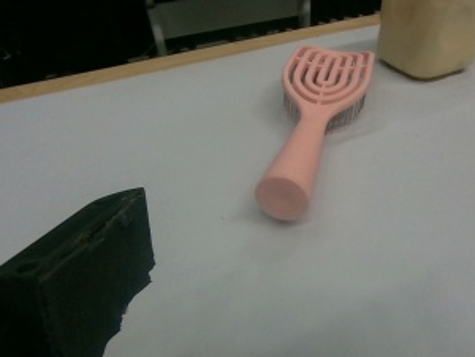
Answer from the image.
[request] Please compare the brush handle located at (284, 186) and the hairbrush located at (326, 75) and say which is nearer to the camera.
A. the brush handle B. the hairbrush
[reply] A. the brush handle
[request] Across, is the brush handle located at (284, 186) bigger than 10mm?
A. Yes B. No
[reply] A. Yes
